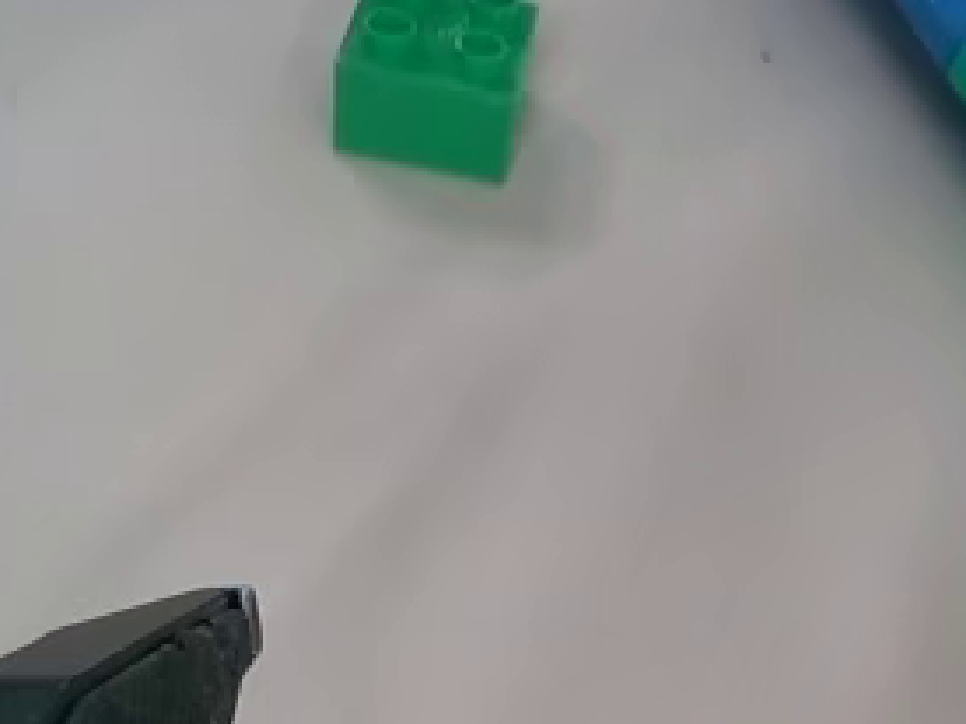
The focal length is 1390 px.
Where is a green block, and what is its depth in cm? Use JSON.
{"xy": [428, 75], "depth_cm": 23.5}
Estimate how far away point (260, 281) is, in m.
0.22
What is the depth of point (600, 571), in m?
0.20
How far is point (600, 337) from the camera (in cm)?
23.0
